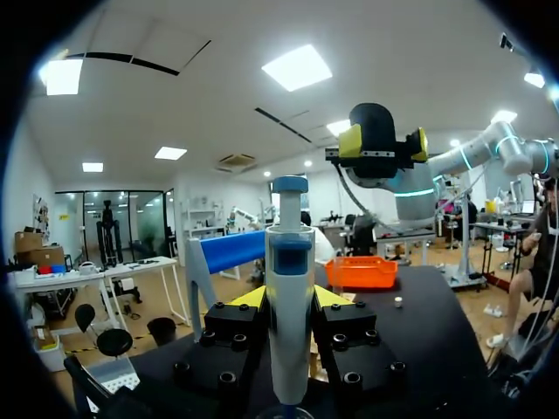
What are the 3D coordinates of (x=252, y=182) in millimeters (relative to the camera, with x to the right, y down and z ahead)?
(-1265, -1255, 6410)

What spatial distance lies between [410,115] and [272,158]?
3.45 meters

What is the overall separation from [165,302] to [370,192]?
18.045 feet

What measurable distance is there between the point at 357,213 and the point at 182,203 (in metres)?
4.96

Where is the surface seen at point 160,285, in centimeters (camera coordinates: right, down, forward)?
(-246.3, 128.2, 276.9)

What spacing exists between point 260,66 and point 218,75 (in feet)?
1.54

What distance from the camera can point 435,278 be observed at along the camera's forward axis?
0.55m

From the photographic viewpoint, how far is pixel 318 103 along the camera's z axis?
2296 millimetres

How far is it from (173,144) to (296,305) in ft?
12.37

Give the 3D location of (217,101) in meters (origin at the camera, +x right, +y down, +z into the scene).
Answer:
(-0.928, -1.533, 1.956)

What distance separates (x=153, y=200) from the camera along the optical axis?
471.8cm

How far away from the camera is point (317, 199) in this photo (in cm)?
597.1

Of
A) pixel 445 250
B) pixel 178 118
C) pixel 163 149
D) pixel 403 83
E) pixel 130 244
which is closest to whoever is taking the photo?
pixel 403 83

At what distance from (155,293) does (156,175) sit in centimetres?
342.0

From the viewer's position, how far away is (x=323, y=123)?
2.93 meters

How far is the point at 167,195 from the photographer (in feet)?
16.94

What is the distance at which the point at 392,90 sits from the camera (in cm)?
180.9

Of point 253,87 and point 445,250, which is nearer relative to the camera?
point 253,87

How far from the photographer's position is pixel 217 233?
497.4 cm

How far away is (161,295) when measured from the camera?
7.489 ft

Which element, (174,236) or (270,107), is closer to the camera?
(270,107)

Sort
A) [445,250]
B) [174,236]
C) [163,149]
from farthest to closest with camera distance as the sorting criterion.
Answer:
[174,236], [445,250], [163,149]

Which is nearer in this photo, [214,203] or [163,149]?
[163,149]
